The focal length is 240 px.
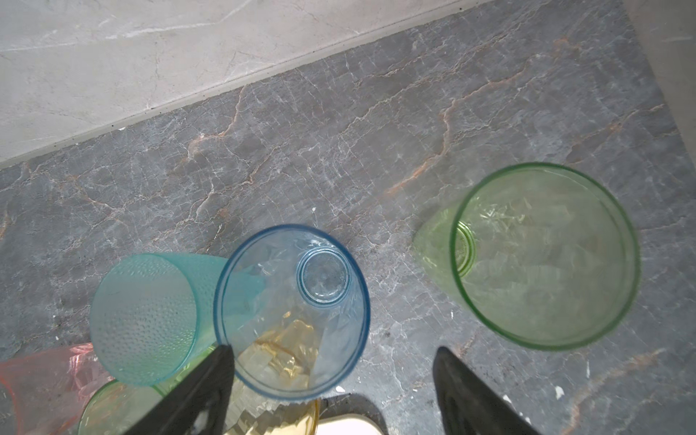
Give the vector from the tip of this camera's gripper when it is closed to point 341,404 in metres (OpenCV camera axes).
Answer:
(0.006, 0.126, 0.154)

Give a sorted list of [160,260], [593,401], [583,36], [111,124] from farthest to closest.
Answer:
1. [111,124]
2. [583,36]
3. [593,401]
4. [160,260]

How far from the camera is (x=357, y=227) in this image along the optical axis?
0.26m

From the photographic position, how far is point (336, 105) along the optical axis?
279 mm

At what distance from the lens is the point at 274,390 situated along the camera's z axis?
0.407 feet

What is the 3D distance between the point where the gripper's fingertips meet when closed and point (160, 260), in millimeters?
140

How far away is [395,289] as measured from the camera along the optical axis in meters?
0.25

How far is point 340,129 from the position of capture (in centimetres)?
27.6

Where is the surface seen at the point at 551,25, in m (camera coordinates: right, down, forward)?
(0.233, -0.193, 0.262)

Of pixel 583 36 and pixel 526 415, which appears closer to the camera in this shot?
pixel 526 415

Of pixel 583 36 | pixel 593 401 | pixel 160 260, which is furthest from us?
pixel 583 36

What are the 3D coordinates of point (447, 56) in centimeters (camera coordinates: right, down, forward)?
(12.5, -16.7, 27.1)

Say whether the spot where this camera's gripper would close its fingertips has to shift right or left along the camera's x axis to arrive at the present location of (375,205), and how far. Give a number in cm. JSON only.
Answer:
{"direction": "right", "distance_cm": 4.2}

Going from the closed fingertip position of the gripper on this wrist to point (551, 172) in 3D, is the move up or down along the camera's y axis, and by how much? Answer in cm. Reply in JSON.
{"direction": "up", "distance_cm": 7.1}

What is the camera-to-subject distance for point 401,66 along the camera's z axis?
0.28 meters

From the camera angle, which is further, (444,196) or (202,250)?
(202,250)

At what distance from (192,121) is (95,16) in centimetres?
10.6

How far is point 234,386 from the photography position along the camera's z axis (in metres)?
0.21

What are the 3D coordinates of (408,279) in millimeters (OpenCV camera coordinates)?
(76, 59, 254)

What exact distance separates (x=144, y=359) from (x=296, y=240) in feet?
0.43

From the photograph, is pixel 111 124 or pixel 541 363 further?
pixel 111 124

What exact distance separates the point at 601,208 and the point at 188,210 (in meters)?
0.34

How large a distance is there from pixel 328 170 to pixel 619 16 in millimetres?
338

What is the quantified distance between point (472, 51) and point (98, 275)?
0.49m

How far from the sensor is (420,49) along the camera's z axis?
0.901 feet

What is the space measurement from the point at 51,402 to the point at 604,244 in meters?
0.53

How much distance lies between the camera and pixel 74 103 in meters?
0.28
